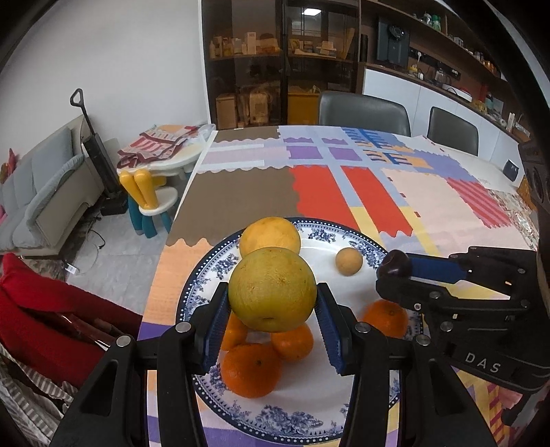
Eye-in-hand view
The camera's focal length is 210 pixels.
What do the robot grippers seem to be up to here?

They seem to be picking up fruit from a plate or placing it there.

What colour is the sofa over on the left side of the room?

Grey

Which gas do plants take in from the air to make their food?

Carbon dioxide

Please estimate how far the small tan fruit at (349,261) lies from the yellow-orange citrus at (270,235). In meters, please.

Between the small tan fruit at (349,261) and the yellow-orange citrus at (270,235), the distance is 0.075 metres.

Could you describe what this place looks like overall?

It's an indoor room with a long table covered in a colourful patchwork-patterned cloth, and a patterned plate of round fruit in front of black grippers. Behind the table are dark chairs and a tall cabinet with glass doors. A sofa and a small child-sized seat with yellow and blue legs stand off to the left.

